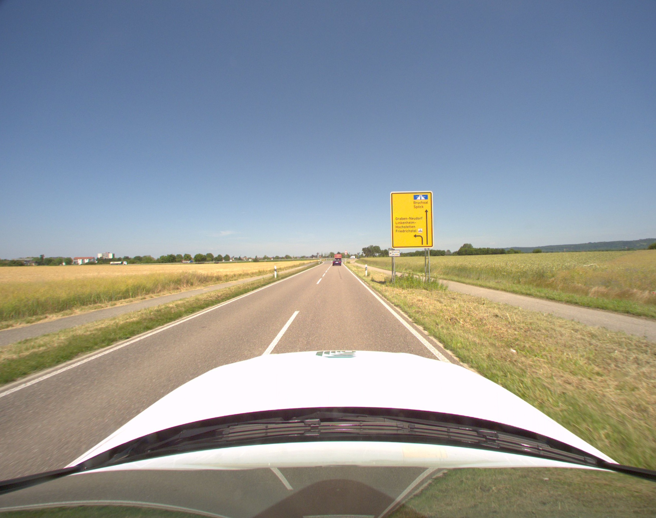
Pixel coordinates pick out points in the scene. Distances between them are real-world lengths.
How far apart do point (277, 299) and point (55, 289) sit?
33.4 feet

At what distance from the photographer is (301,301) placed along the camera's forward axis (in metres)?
8.71

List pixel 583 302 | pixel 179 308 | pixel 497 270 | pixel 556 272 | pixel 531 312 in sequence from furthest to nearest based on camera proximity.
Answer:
pixel 497 270
pixel 556 272
pixel 583 302
pixel 179 308
pixel 531 312

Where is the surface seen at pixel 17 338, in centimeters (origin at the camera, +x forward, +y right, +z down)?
(629, -807, 204)

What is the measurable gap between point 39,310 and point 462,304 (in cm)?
1619

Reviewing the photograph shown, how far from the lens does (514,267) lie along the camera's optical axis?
640 inches

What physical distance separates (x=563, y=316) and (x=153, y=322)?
36.6 ft

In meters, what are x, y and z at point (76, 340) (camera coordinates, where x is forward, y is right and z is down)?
(4.80, -5.01, 1.60)

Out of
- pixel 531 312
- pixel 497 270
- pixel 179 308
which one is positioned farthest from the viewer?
pixel 497 270

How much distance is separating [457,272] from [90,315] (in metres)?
22.8

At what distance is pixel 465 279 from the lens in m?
17.6

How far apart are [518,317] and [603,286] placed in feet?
23.4

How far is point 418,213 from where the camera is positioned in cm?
1318

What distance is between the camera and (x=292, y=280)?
1847 cm

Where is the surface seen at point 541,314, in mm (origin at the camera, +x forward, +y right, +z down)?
(6756, 5757, 1546)

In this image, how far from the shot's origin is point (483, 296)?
35.4 feet

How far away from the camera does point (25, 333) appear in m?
6.84

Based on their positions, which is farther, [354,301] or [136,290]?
[136,290]

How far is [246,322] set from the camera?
20.0 feet

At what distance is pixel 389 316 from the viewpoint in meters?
6.49

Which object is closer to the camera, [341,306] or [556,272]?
[341,306]

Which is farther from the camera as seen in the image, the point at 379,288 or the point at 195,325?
the point at 379,288

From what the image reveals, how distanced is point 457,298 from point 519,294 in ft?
13.1
